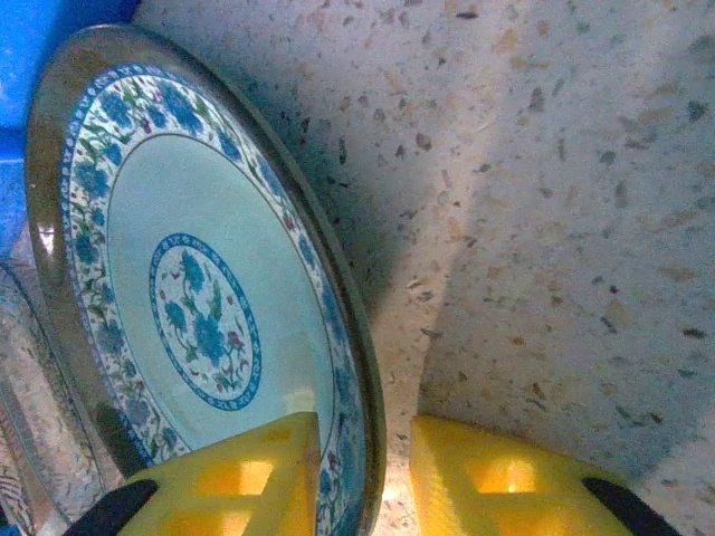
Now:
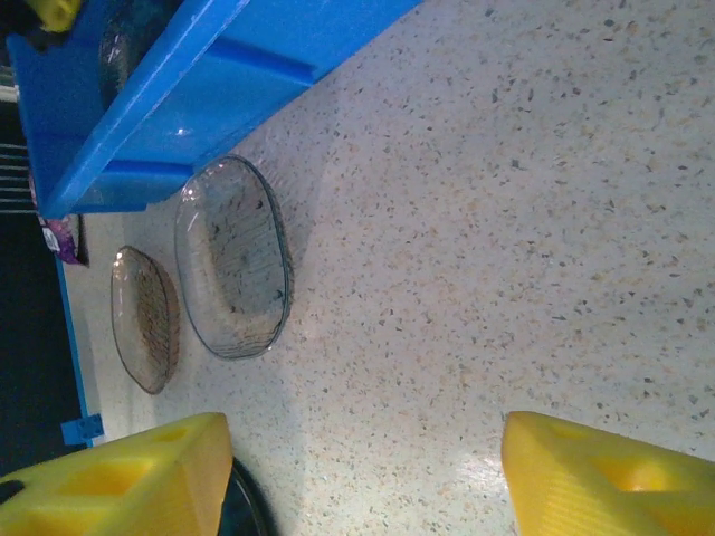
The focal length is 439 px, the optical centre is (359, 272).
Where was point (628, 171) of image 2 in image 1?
[563, 326]
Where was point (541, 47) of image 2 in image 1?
[338, 47]
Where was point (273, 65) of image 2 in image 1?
out of view
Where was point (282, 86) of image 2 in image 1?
out of view
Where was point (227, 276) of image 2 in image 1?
[63, 400]
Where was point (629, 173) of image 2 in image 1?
[566, 332]
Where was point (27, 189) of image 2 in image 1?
out of view
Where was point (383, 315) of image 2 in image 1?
hidden
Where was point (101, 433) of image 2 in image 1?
out of view
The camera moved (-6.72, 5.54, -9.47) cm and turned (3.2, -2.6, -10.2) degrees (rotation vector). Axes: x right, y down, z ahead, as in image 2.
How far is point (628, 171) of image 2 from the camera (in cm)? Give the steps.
Match in image 1: (563, 326)
Lens distortion: small
With the camera's turn undone = (563, 326) rotated by (-3.2, 2.6, 10.2) degrees = (575, 391)
Shift in y = 391 - 171 = 220 px
Pixels from centre = 391 - 272 = 119 px
Depth = (focal length * move down - pixels from centre * move ahead) / shift = (439 * 5.54 - 119 * (-9.47)) / 220 = (2432.06 - (-1126.93)) / 220 = 3558.99 / 220 = 16.2 cm
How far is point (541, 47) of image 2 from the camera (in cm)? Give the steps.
Match in image 1: (338, 47)
Lens distortion: small
With the camera's turn undone = (338, 47) rotated by (-3.2, 2.6, 10.2) degrees = (395, 78)
Shift in x = 395 - 541 = -146 px
Pixels from centre = 395 - 359 = 36 px
Depth = (focal length * move right - pixels from centre * move ahead) / shift = (439 * (-6.72) - 36 * (-9.47)) / (-146) = (-2950.08 - (-340.92)) / (-146) = -2609.16 / (-146) = 17.9 cm
